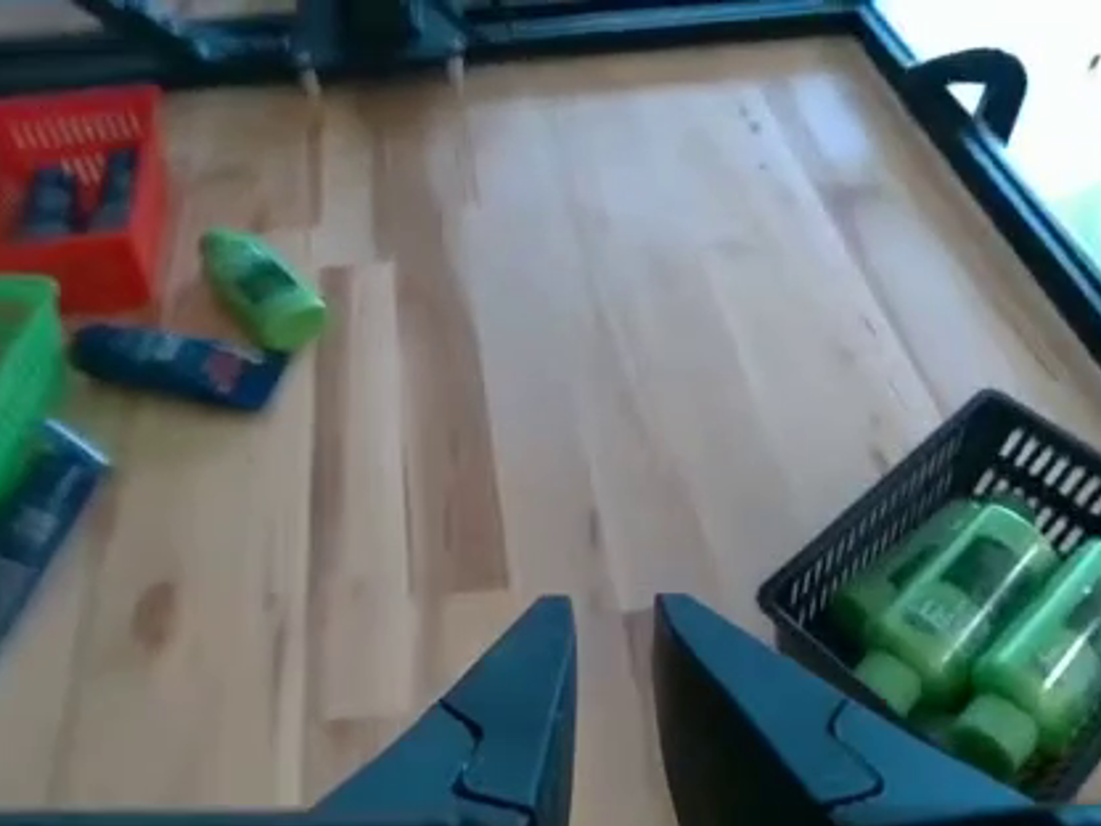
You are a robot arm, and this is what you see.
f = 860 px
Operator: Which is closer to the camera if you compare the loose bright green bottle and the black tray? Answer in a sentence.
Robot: I'd say the black tray.
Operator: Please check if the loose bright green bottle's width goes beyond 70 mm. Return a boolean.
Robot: false
